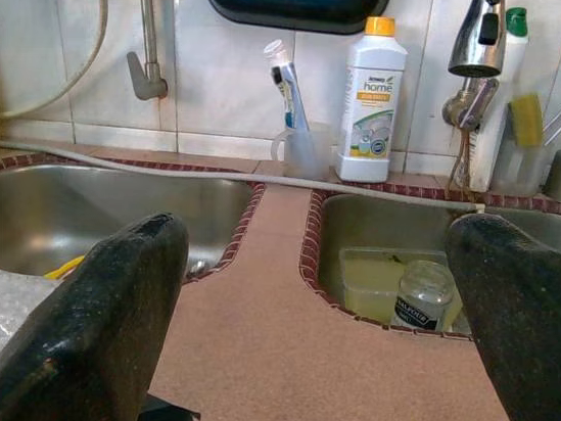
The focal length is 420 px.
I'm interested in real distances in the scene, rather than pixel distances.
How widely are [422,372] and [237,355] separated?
120 mm

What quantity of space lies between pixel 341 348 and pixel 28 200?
0.582 m

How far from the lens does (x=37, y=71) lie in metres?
0.686

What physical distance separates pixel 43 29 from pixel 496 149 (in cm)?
73.1

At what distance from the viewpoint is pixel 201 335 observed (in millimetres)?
284

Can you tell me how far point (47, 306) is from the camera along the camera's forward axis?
6.0 cm

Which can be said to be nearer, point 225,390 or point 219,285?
point 225,390

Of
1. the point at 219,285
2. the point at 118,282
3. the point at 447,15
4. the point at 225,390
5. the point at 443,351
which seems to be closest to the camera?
the point at 118,282

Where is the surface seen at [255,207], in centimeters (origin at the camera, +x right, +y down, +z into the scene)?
(-3.1, -0.4, 50.8)

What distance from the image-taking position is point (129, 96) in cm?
68.6

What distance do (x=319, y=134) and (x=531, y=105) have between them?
289 millimetres

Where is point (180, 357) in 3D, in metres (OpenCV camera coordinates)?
(-0.065, 0.094, 0.263)

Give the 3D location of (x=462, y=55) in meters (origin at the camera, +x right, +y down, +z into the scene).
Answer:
(0.184, -0.157, 0.409)

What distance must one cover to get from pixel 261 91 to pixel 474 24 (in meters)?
0.343

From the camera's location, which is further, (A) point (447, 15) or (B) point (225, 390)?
(A) point (447, 15)

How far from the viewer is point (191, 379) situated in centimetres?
24.7

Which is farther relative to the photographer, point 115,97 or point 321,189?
point 115,97

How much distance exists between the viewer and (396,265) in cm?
60.5

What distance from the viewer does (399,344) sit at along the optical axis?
0.934 feet

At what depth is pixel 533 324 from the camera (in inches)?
2.72

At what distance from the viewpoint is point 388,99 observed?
56.3 cm

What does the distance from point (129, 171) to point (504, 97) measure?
0.551m

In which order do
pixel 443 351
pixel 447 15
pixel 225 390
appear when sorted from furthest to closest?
pixel 447 15
pixel 443 351
pixel 225 390
